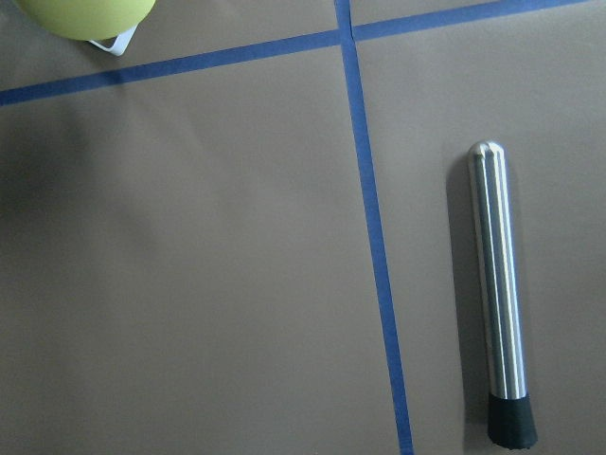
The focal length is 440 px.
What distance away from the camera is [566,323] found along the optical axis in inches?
12.34

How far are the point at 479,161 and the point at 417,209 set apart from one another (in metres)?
0.051

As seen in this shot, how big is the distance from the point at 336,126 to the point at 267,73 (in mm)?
59

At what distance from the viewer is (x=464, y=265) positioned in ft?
1.018

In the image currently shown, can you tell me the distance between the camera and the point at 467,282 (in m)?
0.312

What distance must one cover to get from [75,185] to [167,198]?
0.216 feet

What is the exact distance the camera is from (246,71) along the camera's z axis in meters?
0.298

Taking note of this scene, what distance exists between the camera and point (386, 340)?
319 millimetres

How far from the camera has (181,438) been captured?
33.3cm

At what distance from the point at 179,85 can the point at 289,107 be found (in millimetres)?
76

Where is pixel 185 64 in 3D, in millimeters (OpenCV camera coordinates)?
(-80, -112, 298)

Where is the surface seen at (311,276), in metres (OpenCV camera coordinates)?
(0.005, 0.033, 0.314)

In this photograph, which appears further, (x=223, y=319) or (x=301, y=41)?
(x=223, y=319)

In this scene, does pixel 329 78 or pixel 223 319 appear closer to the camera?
pixel 329 78

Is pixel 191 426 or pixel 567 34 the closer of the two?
pixel 567 34

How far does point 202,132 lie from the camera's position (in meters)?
0.304

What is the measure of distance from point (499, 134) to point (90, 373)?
340mm

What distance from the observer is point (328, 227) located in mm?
310

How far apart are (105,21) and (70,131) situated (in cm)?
12.3

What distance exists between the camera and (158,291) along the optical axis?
1.047 feet

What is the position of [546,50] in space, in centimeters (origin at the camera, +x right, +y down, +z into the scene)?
(16.1, -11.9, 29.0)
